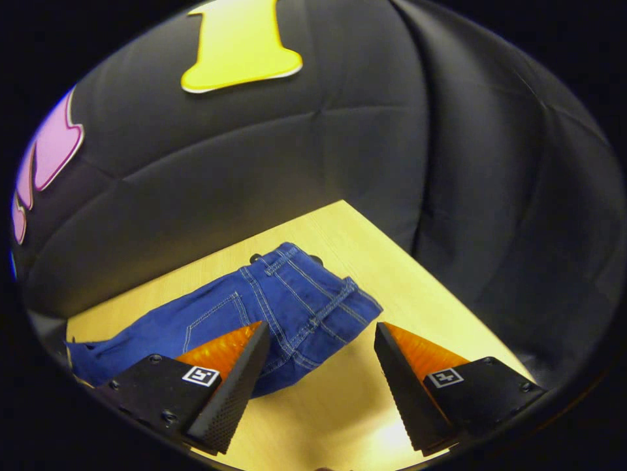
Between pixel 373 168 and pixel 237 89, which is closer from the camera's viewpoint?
pixel 237 89

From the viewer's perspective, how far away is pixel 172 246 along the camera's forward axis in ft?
1.009

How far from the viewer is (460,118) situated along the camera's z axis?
36.4 cm

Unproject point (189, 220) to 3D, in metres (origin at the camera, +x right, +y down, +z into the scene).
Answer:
(-0.202, -0.029, 0.296)

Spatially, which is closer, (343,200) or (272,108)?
(272,108)

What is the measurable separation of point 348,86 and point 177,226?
1.291 feet

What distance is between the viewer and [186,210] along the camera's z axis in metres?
0.283

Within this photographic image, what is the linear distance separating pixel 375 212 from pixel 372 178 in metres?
0.108

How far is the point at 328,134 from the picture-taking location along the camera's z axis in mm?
316

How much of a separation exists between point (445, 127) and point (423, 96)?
0.424 feet

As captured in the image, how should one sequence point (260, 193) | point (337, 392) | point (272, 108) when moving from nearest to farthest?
1. point (337, 392)
2. point (272, 108)
3. point (260, 193)

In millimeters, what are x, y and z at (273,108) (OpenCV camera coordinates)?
(-58, -205, 244)

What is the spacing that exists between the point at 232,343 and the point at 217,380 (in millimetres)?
43

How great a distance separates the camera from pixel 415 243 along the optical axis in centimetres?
68.9

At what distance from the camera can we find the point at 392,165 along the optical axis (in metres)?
0.429

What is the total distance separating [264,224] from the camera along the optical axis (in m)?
0.378

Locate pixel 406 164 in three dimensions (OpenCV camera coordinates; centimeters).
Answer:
(22.6, -19.8, 44.8)

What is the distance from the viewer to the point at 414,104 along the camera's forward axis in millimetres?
342

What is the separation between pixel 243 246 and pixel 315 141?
24.6cm

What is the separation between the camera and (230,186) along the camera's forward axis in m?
0.300

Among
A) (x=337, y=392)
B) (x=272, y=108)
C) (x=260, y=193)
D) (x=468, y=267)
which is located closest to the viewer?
(x=337, y=392)

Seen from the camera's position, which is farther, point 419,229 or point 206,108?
point 419,229

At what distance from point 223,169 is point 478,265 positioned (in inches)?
28.42
